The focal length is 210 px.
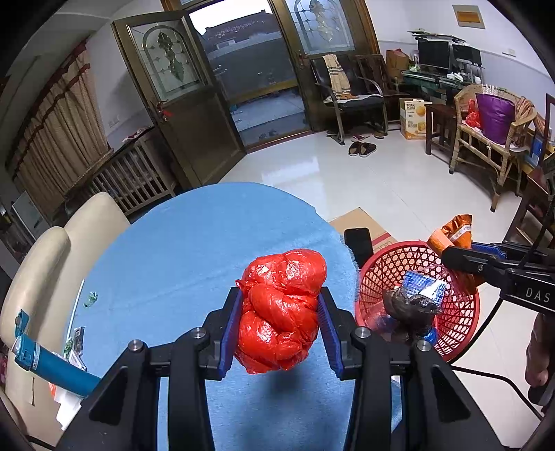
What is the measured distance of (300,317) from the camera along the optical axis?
0.10 meters

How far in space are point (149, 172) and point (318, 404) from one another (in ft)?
7.58

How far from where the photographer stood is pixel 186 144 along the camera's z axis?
176.1 cm

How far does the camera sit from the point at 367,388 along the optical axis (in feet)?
0.16

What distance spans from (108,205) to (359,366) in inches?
46.00

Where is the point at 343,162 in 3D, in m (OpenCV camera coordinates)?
(0.614, -0.691, 1.793)

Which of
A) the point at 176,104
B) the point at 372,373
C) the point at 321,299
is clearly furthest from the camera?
the point at 176,104

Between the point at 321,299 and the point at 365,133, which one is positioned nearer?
the point at 321,299

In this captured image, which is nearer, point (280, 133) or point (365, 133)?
point (365, 133)

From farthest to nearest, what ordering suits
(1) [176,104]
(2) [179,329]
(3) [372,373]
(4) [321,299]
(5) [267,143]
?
(5) [267,143] → (1) [176,104] → (2) [179,329] → (4) [321,299] → (3) [372,373]

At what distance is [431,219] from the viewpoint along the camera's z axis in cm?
106.5

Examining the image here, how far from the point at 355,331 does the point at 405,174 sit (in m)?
1.78

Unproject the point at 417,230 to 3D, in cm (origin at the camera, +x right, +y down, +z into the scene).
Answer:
(83.0, -4.7, 105.5)

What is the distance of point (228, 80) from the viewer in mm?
2052

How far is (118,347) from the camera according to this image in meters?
0.32

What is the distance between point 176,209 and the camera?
0.65 metres

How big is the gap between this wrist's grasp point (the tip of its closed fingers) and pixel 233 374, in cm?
20.8

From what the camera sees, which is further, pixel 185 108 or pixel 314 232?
pixel 185 108

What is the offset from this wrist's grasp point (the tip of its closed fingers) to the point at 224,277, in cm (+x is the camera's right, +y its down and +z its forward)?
(-9.7, 3.8, 25.5)

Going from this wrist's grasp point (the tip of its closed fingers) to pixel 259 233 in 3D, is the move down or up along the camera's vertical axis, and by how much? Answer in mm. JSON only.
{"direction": "up", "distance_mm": 45}

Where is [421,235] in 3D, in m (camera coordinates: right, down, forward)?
(0.833, -0.014, 1.021)

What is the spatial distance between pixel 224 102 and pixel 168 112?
0.85 m

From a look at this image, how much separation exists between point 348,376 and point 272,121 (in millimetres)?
3088

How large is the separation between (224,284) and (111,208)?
35.62 inches

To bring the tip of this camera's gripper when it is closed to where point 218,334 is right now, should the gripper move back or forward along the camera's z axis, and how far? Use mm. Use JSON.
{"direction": "back", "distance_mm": 52}

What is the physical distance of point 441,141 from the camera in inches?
57.76

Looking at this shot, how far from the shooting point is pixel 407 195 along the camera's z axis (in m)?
1.27
